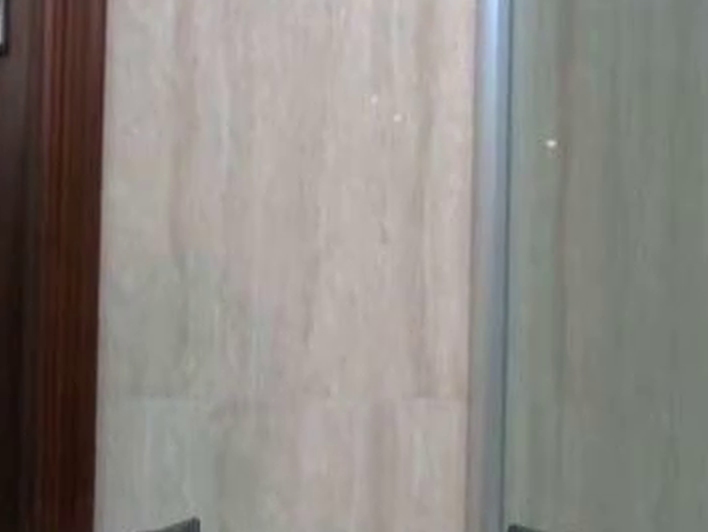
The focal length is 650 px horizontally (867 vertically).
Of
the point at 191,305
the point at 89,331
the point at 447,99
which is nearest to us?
the point at 89,331

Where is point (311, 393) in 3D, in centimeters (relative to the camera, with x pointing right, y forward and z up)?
(-5.4, 80.0, -11.8)

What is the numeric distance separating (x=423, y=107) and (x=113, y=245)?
1.410ft

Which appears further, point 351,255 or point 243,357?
point 351,255

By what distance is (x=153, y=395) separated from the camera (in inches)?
28.09

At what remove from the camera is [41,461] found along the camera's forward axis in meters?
0.651

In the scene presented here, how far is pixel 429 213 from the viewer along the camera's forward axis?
89.3 centimetres

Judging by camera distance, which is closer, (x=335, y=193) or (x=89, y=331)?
(x=89, y=331)

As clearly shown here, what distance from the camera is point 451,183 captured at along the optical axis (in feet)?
2.996

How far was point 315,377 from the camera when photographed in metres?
0.803

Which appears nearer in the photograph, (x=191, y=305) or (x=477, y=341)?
(x=191, y=305)

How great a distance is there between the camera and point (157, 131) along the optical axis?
2.402 ft

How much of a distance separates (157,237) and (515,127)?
0.495m

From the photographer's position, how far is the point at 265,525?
2.506ft

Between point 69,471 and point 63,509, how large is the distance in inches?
1.19

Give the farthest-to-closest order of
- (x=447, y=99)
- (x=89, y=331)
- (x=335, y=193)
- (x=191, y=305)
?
(x=447, y=99)
(x=335, y=193)
(x=191, y=305)
(x=89, y=331)

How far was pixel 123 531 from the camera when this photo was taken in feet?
2.266

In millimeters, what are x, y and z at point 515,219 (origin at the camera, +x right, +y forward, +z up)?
(217, 901, 47)

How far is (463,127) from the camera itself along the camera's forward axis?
3.042 feet

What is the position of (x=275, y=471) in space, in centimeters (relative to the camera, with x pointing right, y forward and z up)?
(-9.6, 77.3, -18.5)

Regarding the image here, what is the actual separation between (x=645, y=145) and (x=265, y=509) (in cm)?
52.9

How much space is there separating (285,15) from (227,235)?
21.8 centimetres

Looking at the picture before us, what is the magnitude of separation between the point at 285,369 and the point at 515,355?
0.311 meters
